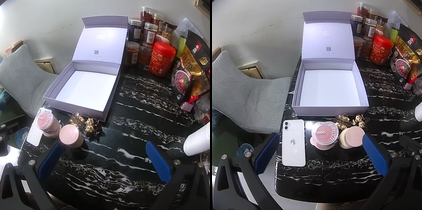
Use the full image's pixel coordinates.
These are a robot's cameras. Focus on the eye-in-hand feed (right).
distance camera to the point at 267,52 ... 59 centimetres
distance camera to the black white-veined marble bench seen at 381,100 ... 30 centimetres
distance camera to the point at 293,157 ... 23 centimetres
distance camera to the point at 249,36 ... 44 centimetres
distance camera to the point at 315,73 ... 36 centimetres
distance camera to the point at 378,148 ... 7 centimetres
